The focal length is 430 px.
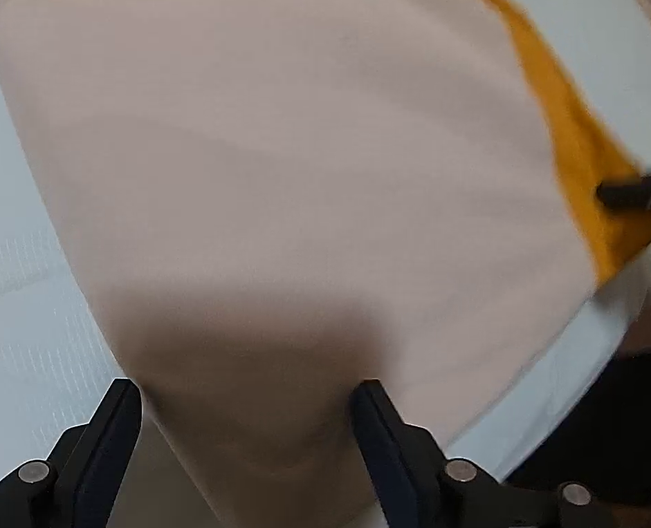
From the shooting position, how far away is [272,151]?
132 millimetres

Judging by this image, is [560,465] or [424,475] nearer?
[424,475]

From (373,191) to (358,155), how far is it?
0.01 meters

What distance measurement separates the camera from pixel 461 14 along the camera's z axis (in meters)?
0.18

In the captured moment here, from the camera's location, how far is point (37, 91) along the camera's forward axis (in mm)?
106

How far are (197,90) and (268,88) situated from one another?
2.4 cm

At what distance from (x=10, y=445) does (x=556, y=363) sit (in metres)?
0.29

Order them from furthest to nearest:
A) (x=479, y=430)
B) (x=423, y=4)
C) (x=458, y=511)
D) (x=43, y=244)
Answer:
(x=479, y=430), (x=423, y=4), (x=43, y=244), (x=458, y=511)

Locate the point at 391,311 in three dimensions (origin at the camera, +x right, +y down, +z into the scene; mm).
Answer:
(23, 16, 144)

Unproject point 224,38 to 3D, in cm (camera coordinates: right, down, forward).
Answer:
(-3.2, -7.9, 12.9)

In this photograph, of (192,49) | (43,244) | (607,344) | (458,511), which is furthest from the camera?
(607,344)

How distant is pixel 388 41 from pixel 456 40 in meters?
0.04

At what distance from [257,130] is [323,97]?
0.093 feet

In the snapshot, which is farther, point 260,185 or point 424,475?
point 260,185

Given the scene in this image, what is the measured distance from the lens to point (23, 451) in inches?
4.83

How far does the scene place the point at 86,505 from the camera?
0.06 m

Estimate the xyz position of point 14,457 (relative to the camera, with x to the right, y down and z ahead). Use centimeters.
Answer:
(-11.9, 7.7, 12.1)

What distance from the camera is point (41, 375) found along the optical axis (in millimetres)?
131

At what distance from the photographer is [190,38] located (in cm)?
12.5

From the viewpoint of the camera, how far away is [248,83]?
13.1 cm

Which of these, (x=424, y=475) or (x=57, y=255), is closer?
(x=424, y=475)

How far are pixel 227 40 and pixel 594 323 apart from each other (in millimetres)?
288

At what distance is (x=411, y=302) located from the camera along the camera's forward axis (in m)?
0.15
